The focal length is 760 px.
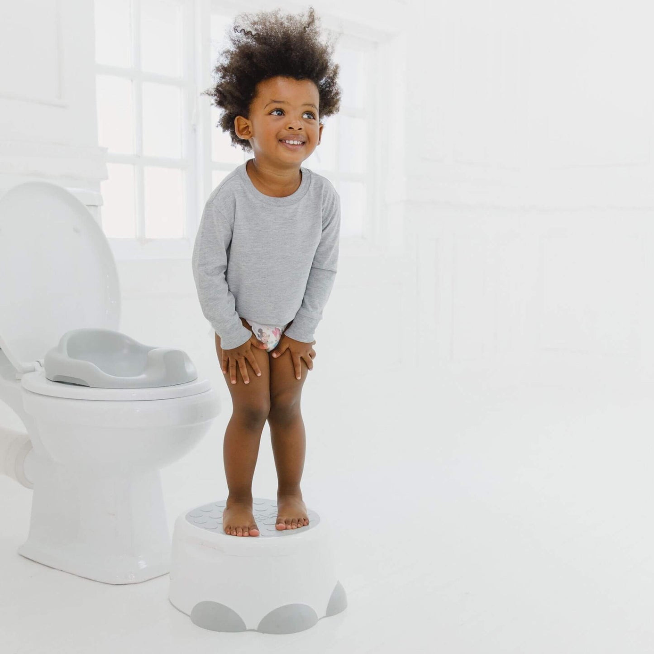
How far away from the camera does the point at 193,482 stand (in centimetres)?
220

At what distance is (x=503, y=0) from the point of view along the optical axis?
368 cm

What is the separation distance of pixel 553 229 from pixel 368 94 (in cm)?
116

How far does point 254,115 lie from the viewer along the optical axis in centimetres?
138

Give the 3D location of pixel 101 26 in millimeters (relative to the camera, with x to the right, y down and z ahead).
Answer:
(-770, -1025, 2582)

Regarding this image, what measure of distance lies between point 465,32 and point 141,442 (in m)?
2.84

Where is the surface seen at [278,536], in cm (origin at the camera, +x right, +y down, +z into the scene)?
(-9, 37, 133)

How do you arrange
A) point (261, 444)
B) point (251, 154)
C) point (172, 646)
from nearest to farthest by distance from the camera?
point (172, 646)
point (261, 444)
point (251, 154)

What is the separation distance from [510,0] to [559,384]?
6.26 ft

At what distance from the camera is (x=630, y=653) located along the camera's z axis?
129 cm

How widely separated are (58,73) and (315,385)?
1538 mm

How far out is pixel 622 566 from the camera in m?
1.64

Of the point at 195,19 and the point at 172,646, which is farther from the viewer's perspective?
the point at 195,19

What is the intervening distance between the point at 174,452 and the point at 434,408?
72.0 inches

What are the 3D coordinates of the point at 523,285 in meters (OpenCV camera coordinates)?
(1.01, -0.21, 3.88)

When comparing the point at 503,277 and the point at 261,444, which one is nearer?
the point at 261,444

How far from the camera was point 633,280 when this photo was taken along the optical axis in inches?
143

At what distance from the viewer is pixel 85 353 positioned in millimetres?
1581

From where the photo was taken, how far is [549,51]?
3.77m

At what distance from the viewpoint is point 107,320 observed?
184cm

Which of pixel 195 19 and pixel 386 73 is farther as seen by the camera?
pixel 386 73

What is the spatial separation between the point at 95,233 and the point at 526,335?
2644 millimetres

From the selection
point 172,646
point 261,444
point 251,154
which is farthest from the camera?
point 251,154
